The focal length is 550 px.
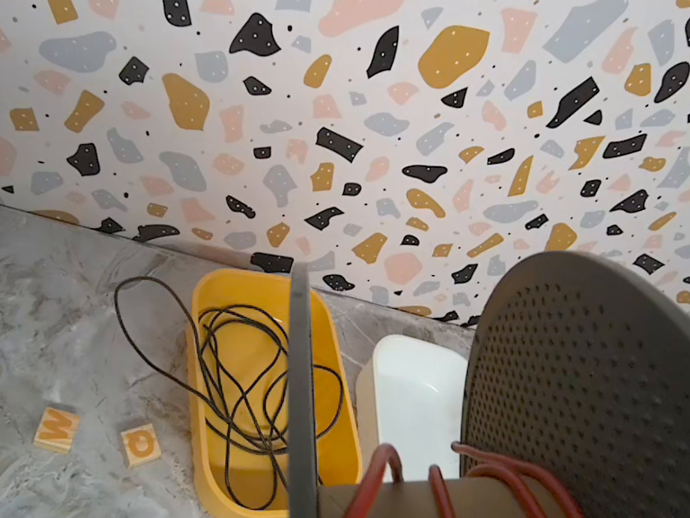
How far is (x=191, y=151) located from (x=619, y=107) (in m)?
0.447

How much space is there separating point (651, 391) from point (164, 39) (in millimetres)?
481

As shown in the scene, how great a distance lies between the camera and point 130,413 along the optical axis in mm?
517

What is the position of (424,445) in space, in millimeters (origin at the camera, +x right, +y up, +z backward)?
(95, -214, -668)

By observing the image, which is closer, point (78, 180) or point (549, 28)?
point (549, 28)

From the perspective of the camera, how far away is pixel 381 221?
68.6 centimetres

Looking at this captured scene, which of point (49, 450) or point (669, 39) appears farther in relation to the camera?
point (669, 39)

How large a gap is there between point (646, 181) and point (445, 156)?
26.0cm

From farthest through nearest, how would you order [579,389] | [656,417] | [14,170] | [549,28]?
[14,170] > [549,28] > [579,389] > [656,417]

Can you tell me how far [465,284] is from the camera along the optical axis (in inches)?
31.39

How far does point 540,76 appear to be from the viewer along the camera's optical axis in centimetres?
55.9

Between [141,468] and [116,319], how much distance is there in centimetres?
14.8

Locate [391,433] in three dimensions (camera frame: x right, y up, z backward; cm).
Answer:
(5.4, -19.6, -65.3)

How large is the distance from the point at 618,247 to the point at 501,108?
0.314m

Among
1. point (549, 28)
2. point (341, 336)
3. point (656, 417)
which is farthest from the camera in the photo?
point (341, 336)

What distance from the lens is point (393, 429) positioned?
0.657 m

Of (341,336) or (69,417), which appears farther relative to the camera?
(341,336)

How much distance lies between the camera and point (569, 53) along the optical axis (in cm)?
54.5

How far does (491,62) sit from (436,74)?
0.052 meters

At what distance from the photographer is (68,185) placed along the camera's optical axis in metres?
0.584

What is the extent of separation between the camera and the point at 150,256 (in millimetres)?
629

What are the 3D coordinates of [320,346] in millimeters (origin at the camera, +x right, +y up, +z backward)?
(-30, -95, -620)

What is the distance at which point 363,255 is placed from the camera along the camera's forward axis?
728 mm
